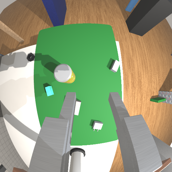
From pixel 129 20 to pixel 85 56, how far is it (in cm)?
166.1

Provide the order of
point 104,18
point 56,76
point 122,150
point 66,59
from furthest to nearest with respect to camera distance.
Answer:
1. point 104,18
2. point 66,59
3. point 56,76
4. point 122,150

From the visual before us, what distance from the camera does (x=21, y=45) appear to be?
1070mm

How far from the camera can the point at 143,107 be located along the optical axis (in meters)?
1.208

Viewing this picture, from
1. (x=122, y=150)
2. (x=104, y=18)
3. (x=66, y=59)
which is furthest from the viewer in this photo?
(x=104, y=18)

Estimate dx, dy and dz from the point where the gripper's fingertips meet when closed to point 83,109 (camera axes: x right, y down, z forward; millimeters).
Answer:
(-22, 92, 230)

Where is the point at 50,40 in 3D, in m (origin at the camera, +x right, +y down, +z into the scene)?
(-0.187, -0.237, 0.331)

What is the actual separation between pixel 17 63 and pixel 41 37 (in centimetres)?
20.6

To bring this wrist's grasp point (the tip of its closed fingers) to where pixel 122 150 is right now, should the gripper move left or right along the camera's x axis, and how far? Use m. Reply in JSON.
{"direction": "right", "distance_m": 0.024}

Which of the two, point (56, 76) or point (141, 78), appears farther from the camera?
point (141, 78)

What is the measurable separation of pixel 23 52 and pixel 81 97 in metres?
0.425

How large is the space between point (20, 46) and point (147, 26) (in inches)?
99.46

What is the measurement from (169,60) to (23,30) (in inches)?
158.37

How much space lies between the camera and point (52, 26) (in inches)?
43.42

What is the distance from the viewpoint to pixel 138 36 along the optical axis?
120.0cm

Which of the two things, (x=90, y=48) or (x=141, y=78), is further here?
(x=141, y=78)

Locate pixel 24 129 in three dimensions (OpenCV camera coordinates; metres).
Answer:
(-0.389, 0.275, 0.327)

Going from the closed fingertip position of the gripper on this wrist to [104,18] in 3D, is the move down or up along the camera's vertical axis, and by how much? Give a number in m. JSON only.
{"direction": "up", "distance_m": 1.401}

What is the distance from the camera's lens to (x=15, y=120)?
323 mm

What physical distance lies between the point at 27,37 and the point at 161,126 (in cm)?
404.5

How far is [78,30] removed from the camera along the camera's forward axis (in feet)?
1.111

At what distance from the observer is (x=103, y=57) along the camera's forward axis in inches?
13.63

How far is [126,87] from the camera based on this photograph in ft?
3.879

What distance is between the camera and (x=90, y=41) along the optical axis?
1.123 feet

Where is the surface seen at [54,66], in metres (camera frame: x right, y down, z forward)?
(-0.144, -0.089, 0.335)

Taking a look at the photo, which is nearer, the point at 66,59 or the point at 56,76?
the point at 56,76

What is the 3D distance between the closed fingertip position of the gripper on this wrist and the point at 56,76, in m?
0.137
